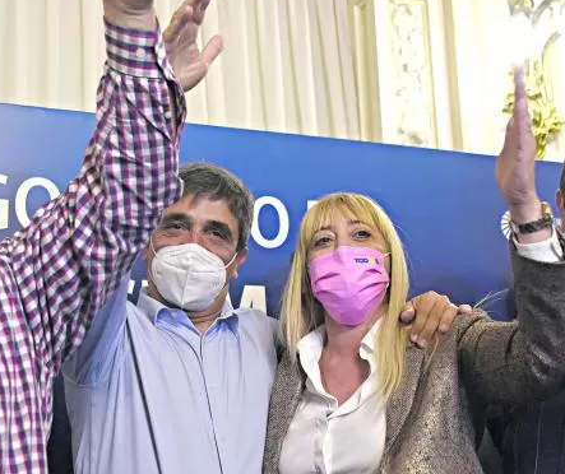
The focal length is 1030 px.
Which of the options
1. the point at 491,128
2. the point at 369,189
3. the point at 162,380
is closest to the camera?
the point at 162,380

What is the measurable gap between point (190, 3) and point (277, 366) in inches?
27.7

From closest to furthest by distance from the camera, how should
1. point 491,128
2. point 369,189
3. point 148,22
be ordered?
point 148,22 < point 369,189 < point 491,128

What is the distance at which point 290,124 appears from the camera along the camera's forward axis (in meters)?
4.78

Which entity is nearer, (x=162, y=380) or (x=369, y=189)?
(x=162, y=380)

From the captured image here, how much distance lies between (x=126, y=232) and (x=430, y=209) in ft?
4.22

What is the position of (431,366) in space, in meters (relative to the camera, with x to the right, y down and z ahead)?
(0.26, 0.23, 1.83)

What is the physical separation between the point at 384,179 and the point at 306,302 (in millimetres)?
730

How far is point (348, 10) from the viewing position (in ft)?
16.5

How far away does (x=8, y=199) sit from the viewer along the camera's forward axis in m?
2.19

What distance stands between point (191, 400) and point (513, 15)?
3629mm

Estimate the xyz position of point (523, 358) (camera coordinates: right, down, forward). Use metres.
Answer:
(0.38, 0.20, 1.70)

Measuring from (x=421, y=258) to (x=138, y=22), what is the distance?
131 centimetres

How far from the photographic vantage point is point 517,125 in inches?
65.4

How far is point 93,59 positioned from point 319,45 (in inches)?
44.9

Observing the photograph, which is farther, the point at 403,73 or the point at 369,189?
the point at 403,73

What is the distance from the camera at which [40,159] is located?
2.25 meters

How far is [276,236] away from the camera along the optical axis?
2.43m

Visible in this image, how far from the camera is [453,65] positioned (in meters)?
4.86

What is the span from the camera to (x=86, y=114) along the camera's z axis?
7.67ft

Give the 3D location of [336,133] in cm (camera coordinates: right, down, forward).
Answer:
(24, -48, 485)

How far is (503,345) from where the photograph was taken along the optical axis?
5.77ft

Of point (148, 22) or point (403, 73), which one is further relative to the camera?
point (403, 73)
